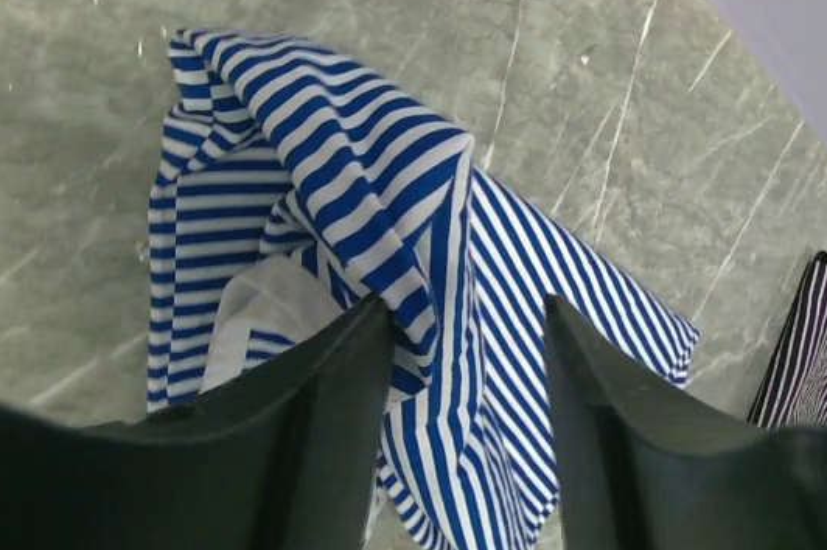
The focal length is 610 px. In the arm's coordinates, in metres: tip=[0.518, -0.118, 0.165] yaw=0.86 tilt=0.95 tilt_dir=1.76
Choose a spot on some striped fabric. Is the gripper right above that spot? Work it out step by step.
Striped fabric: pixel (299, 157)
Where the gripper would land: (256, 221)
Offset right in the image ≈ -0.026 m (measured parallel to the ground, though from here the point appears right of the landing spot)
Offset up in the image ≈ 0.035 m
Image right, in the arm's axes = (cos(yaw), sin(yaw)) = (cos(0.86), sin(0.86)) = (0.652, 0.758)
Image up, in the arm's axes = (-sin(yaw), cos(yaw)) = (-0.758, 0.652)
Move = offset right × image right + offset up × image up = -0.026 × (0.652, 0.758) + 0.035 × (-0.758, 0.652) = (-0.043, 0.003) m
Target = tip + move = (0.518, -0.118) + (-0.043, 0.003) = (0.475, -0.115) m
Distance to move = √((-0.043)² + 0.003²) = 0.043 m
Lined up (within 0.02 m)? 0.043 ≥ 0.02, so no
